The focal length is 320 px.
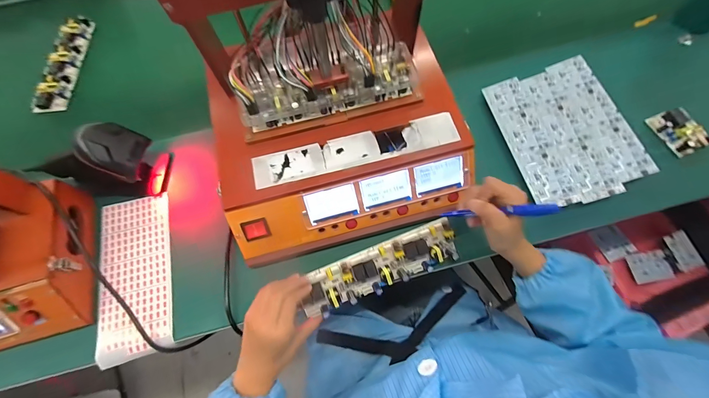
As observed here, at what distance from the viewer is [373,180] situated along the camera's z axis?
444 mm

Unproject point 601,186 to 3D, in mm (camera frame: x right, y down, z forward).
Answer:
(378, -19, 483)

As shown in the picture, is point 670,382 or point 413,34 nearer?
point 670,382

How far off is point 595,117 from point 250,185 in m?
0.57

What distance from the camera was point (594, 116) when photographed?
20.83 inches

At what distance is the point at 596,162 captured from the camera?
494 mm

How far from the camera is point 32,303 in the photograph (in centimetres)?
42.1

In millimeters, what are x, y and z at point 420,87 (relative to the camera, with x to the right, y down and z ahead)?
(98, -166, 466)

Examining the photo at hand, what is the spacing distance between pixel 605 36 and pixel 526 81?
447mm

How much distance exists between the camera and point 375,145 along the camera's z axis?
44.9 centimetres

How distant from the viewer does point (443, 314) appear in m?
0.59

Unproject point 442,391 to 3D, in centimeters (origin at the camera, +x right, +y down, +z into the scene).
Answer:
(7.7, 16.8, 27.5)

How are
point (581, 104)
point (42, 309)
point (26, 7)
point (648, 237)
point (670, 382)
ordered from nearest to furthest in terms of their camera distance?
point (670, 382), point (42, 309), point (581, 104), point (648, 237), point (26, 7)

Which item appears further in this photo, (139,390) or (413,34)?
(139,390)

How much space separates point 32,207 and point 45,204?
0.01 metres

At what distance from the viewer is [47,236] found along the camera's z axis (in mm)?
441

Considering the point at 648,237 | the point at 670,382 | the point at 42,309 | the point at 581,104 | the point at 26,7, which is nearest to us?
the point at 670,382

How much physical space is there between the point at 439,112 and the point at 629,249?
60.4 cm

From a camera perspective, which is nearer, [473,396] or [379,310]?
[473,396]

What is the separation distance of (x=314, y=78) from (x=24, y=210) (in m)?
0.44

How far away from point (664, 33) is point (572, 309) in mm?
728

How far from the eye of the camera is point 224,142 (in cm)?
45.4

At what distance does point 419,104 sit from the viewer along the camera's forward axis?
1.542 feet
